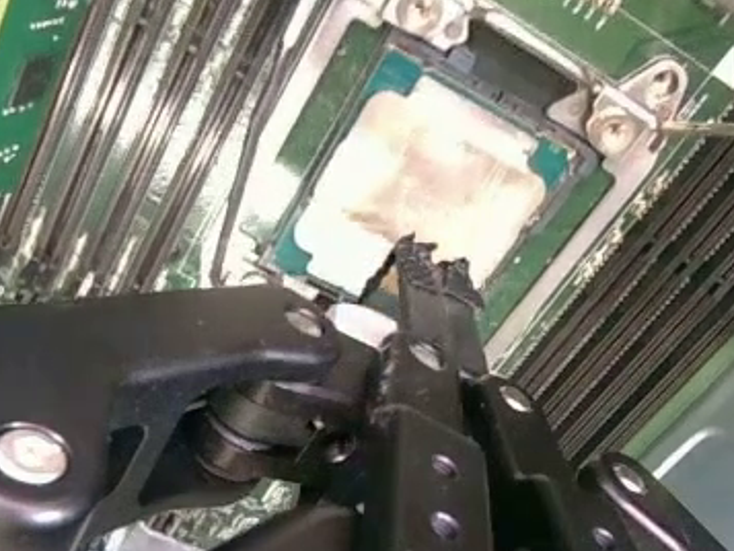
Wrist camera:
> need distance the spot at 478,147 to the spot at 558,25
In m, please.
0.027 m
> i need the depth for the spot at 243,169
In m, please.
0.176 m
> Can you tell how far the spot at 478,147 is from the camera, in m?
0.168 m
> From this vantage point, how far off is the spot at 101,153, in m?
0.173 m
